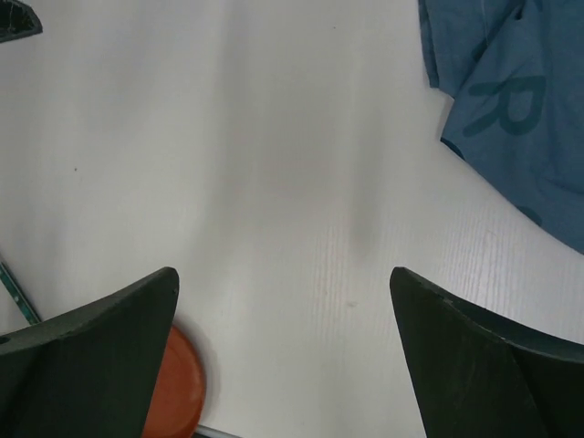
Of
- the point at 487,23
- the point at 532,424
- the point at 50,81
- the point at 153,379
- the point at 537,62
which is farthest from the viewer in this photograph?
the point at 50,81

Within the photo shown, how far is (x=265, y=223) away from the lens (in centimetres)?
38.4

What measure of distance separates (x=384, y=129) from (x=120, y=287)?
1.188 ft

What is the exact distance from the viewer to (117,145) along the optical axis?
0.435 m

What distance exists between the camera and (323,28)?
359 millimetres

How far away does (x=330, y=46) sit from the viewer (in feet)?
1.172

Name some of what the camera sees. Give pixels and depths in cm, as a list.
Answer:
- plate [178, 382]: 42.1 cm
- teal stick [18, 294]: 49.1 cm

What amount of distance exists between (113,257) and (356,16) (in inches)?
15.36

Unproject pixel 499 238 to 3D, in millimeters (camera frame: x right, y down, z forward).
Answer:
(188, 15, 320)

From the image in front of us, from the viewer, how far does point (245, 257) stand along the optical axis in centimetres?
39.2

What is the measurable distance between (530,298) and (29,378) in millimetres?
365

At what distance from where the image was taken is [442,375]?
3.93 inches

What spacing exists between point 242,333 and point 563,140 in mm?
354

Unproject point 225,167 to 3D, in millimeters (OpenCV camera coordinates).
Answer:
(-73, -60, 395)

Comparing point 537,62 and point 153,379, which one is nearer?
point 153,379

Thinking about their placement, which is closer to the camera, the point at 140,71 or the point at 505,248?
the point at 505,248

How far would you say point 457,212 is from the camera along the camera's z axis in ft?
1.080

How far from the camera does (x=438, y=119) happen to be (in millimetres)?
330
